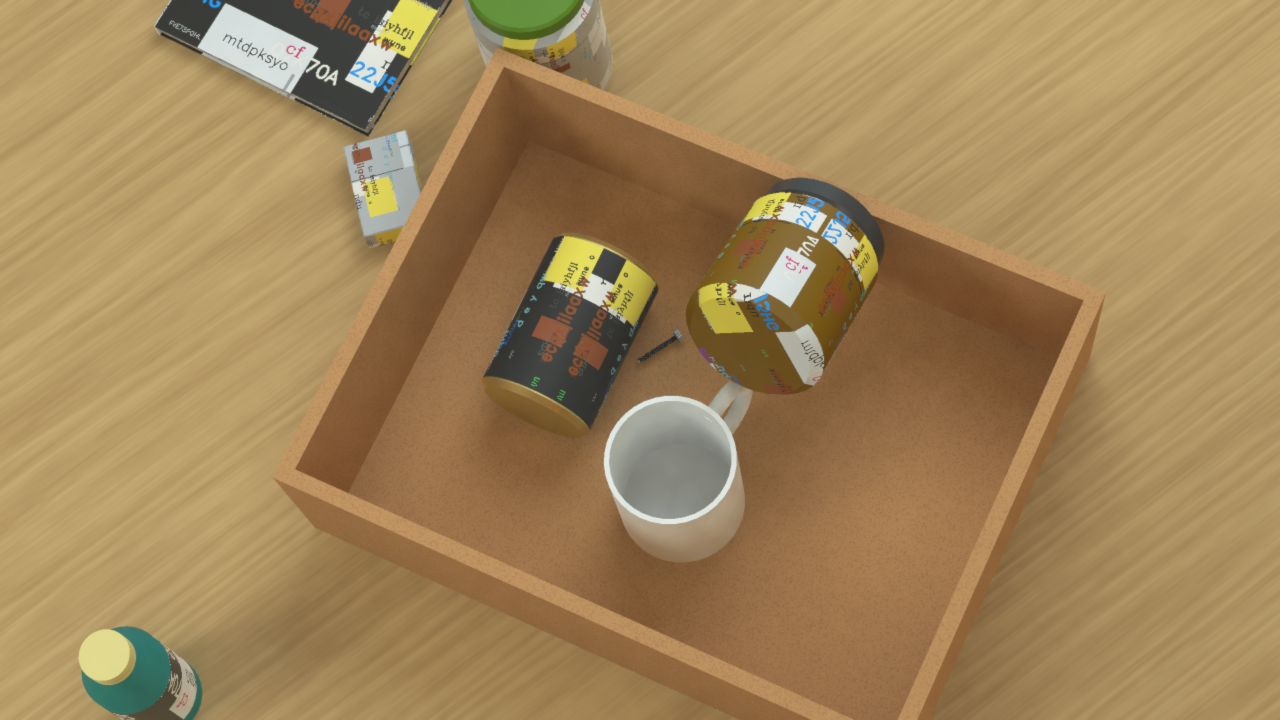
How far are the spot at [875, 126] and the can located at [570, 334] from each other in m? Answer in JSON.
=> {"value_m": 0.26}
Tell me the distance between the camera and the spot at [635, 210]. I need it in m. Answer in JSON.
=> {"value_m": 1.68}
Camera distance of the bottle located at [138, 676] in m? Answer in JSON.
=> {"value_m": 1.50}
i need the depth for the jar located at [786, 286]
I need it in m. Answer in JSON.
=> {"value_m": 1.48}
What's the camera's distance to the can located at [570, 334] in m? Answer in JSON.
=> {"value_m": 1.58}
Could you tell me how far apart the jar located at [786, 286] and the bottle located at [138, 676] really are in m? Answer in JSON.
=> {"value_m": 0.44}
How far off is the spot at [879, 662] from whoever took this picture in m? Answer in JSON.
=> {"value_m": 1.57}
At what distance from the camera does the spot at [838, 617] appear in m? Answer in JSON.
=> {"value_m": 1.58}
